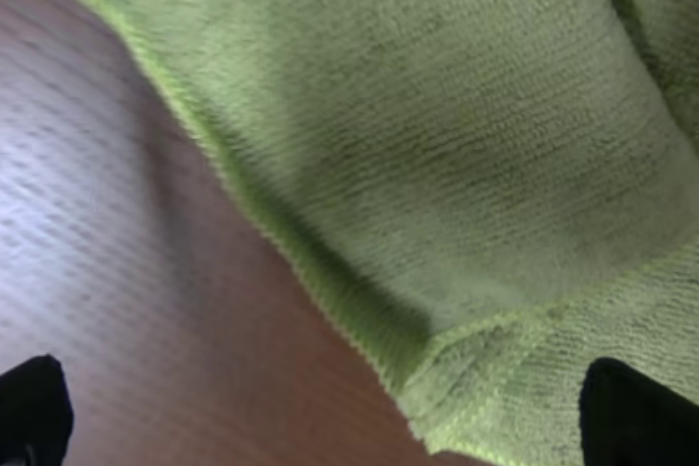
(1) Tell me the gap between the fingertips and the lime-green cloth at (x=523, y=76). (Unit: millimetres) Reply in plain English.
Solution: Distance is 87mm.
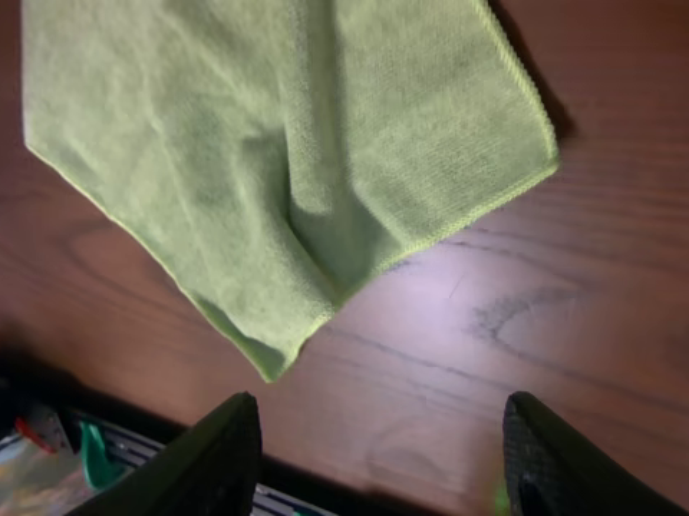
(2) Tell me the gap between the fingertips and the lime-green cloth at (x=292, y=135). (Unit: millimetres) Reply in plain English.
Solution: Distance is 153mm.
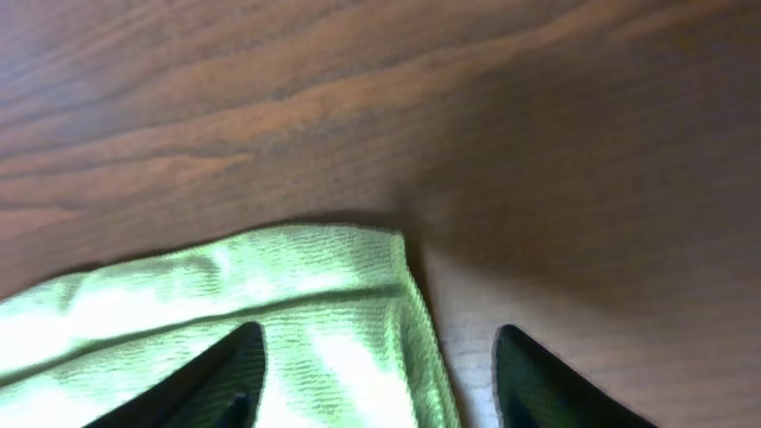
(3) Tell me the gap between the fingertips and the lime-green cloth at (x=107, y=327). (Unit: millimetres) Reply in plain English.
Solution: Distance is 133mm.
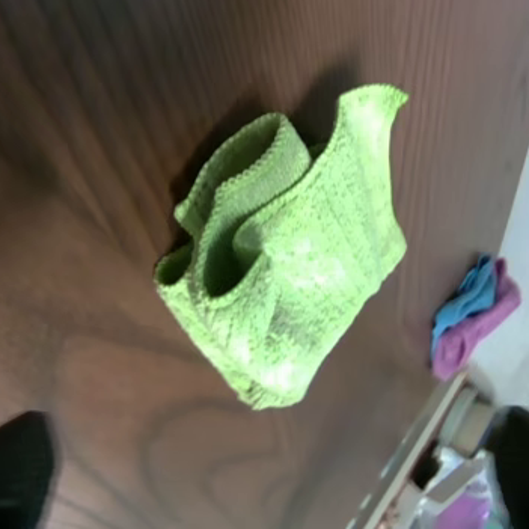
(4) Tell me the gap between the fingertips and the lime-green cloth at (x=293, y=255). (Unit: millimetres) Reply in plain English.
Solution: Distance is 106mm.
